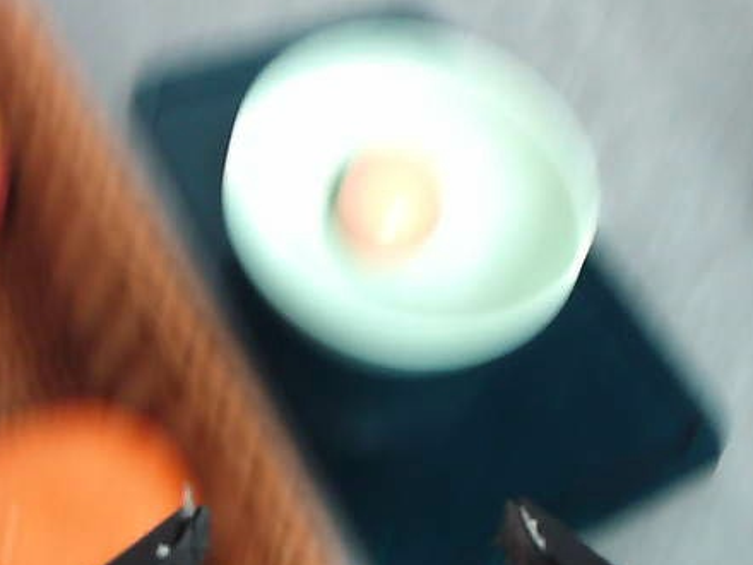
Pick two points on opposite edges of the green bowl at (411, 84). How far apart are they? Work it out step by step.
True span ≈ 13.7 cm
Edges: (240, 111), (576, 279)
Span in the image = √((576 - 240)² + (279 - 111)²) = 376 px
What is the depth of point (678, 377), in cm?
34.0
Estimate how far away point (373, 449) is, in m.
0.302
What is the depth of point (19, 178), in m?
0.292
